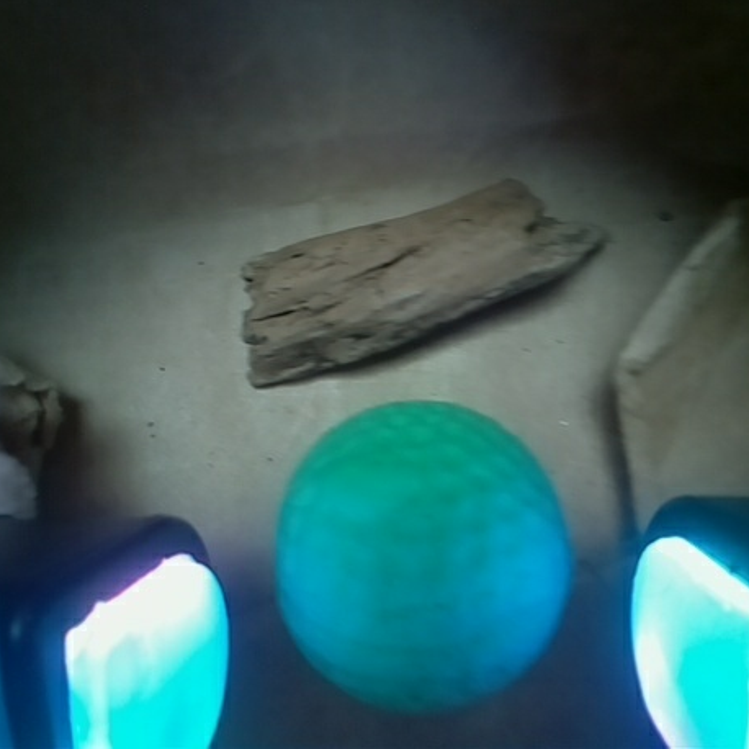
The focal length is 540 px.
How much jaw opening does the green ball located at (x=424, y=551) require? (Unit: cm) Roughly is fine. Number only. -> 4
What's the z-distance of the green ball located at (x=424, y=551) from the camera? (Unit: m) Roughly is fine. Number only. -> 0.06
